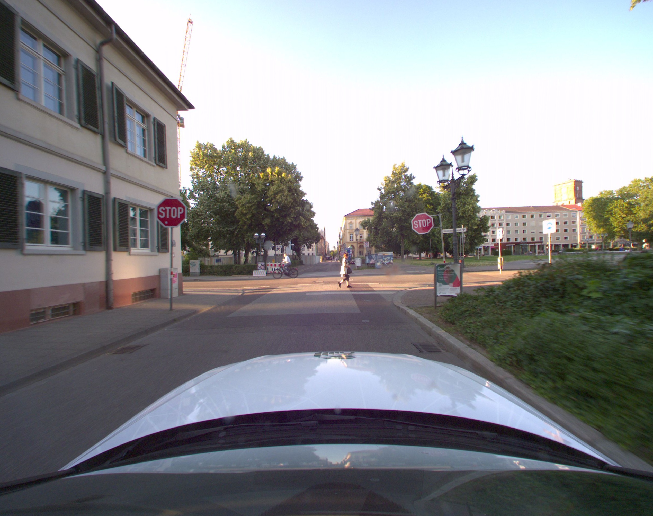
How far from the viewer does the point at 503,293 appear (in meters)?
5.18

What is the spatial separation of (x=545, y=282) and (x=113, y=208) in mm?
11189

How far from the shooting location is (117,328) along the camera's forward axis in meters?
5.60

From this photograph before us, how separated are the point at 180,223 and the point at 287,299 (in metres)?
4.25

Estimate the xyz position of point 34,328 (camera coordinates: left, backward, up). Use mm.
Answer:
(6308, -5528, -1494)

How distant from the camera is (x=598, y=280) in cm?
446

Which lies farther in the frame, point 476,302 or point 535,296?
point 476,302

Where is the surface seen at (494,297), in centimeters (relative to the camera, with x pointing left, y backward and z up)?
(-349, -510, -81)

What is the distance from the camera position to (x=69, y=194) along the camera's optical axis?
670cm

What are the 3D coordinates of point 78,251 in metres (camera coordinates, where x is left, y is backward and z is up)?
(6.50, -6.68, 0.17)

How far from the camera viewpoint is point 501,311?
451cm

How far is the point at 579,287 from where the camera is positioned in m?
4.19

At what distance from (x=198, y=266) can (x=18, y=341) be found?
18710mm

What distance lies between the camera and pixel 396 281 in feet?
46.4

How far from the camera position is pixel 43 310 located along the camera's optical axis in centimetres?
605

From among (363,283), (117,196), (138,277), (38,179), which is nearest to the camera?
(38,179)

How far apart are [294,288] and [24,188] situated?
904cm

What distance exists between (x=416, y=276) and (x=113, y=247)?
1495 centimetres

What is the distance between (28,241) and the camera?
5.59 meters

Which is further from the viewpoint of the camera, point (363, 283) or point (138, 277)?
point (363, 283)

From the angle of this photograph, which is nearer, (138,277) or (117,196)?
(117,196)

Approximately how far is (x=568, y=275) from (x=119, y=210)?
11.6 m

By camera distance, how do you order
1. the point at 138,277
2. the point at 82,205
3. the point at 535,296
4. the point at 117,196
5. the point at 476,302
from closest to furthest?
the point at 535,296 < the point at 476,302 < the point at 82,205 < the point at 117,196 < the point at 138,277
